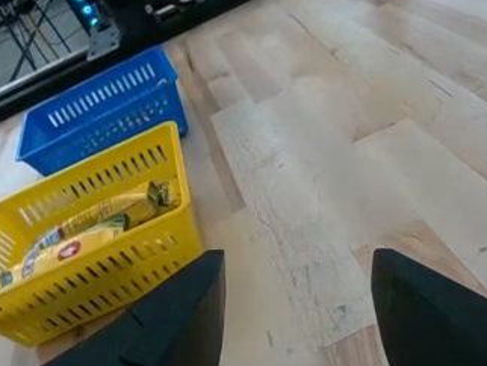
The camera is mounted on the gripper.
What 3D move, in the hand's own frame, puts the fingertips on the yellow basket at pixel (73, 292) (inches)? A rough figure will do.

It's 5 in left, 4 in down and 6 in forward in the gripper's frame.

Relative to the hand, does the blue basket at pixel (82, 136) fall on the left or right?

left

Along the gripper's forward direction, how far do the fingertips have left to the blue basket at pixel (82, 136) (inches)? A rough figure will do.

Close to 12 in.

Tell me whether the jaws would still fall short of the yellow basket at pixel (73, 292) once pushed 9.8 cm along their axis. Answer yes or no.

yes

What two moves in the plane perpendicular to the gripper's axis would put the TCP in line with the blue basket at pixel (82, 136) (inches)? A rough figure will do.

The alignment correction needed for the blue basket at pixel (82, 136) in the tool frame is 6 in left and 2 in down.

